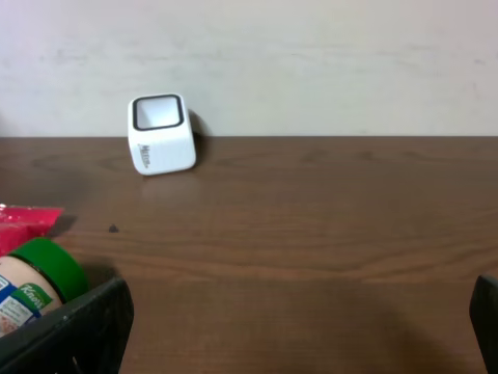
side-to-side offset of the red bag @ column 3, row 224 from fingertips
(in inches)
left: 11.8
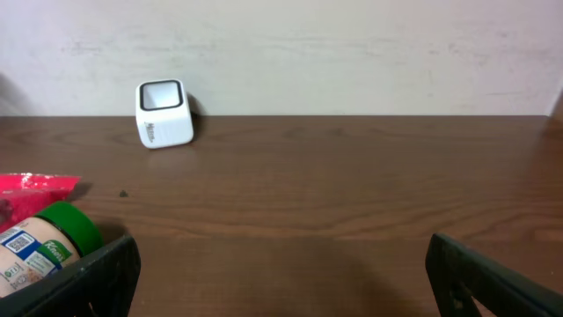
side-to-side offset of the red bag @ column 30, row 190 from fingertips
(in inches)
left: 11.8
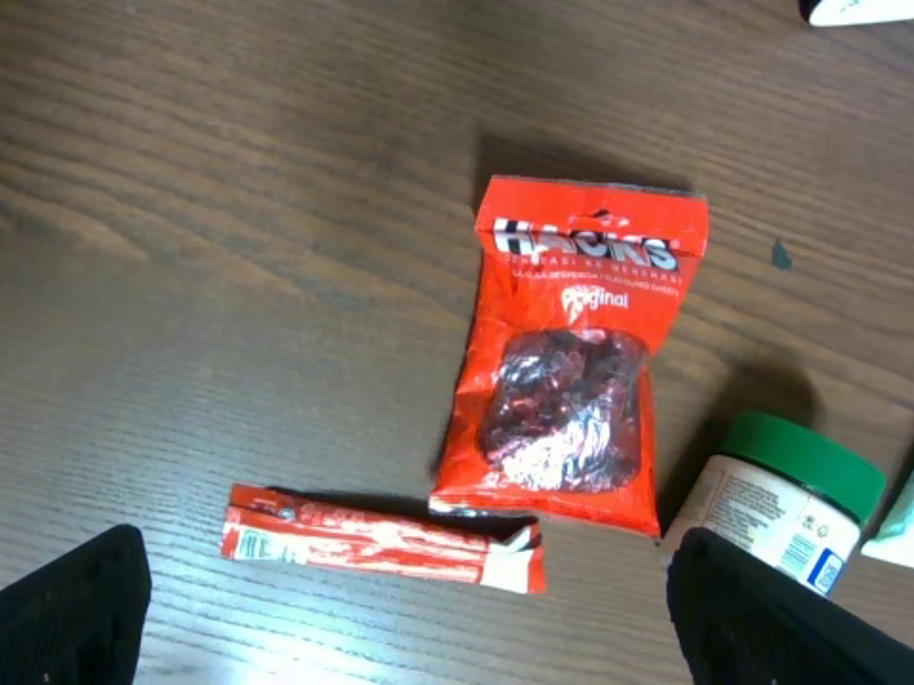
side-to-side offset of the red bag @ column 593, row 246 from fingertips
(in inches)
right: 3.3
